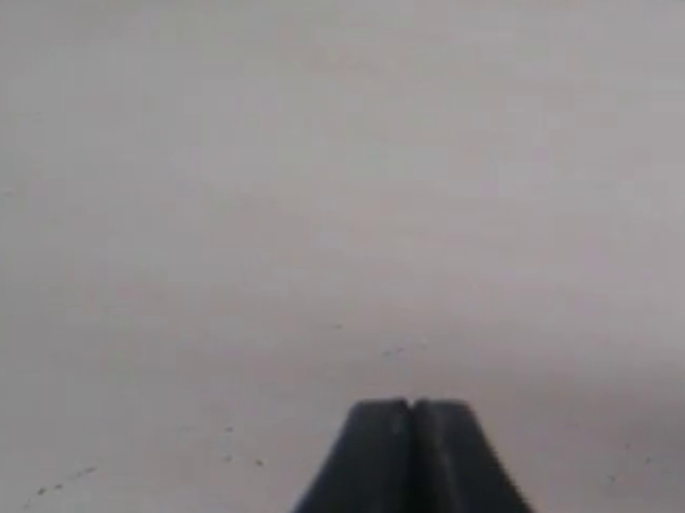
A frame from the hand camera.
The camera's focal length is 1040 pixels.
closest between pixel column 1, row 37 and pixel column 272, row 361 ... Pixel column 272, row 361
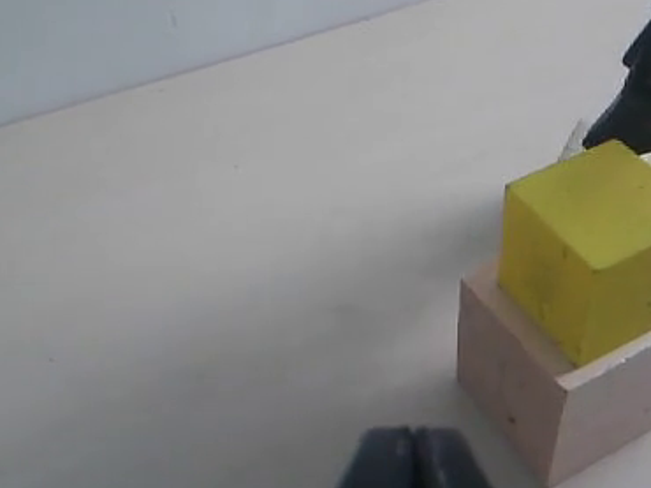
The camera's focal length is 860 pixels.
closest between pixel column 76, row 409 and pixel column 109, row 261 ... Pixel column 76, row 409
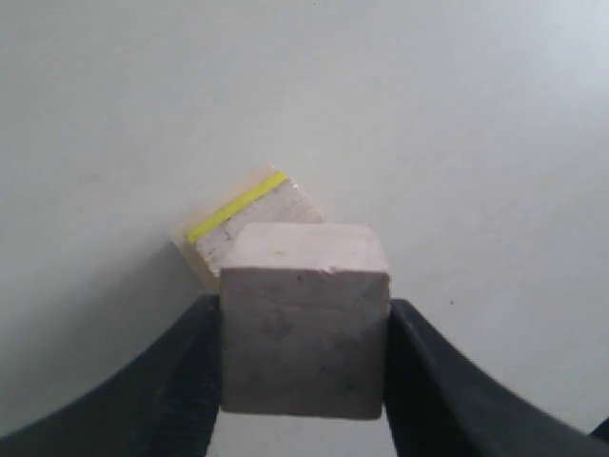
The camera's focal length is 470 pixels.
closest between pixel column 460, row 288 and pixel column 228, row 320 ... Pixel column 228, row 320
